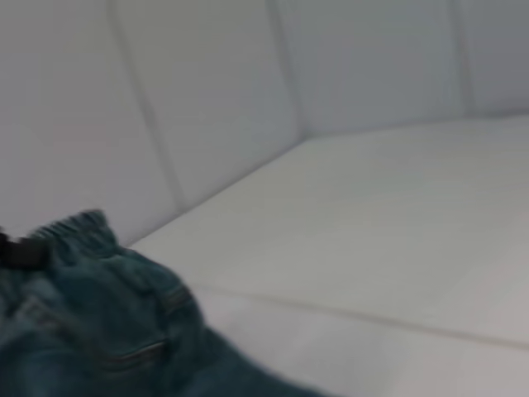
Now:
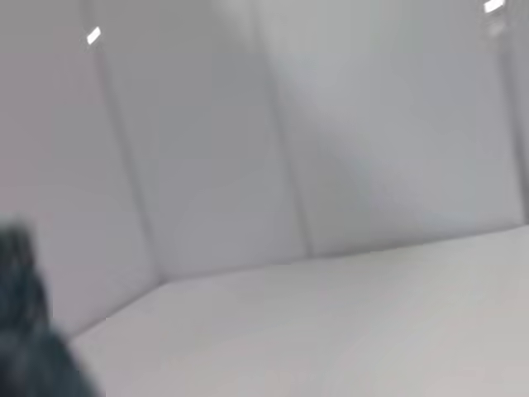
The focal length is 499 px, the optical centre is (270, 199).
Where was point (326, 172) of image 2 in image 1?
[462, 40]
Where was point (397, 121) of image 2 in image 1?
out of view
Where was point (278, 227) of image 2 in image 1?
[402, 105]
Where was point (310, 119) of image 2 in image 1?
out of view
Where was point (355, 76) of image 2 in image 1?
out of view
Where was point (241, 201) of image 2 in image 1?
[362, 77]
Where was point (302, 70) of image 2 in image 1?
out of view
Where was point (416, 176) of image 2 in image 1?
out of view
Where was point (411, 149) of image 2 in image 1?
out of view
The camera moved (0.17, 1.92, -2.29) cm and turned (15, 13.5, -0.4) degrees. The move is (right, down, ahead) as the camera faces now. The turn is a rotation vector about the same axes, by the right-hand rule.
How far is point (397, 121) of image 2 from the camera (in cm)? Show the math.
Same point in image 1: out of view, so can't triangulate
Depth ≈ 76.5 cm
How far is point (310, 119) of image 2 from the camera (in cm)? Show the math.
Same point in image 1: out of view, so can't triangulate
Depth ≈ 82.0 cm
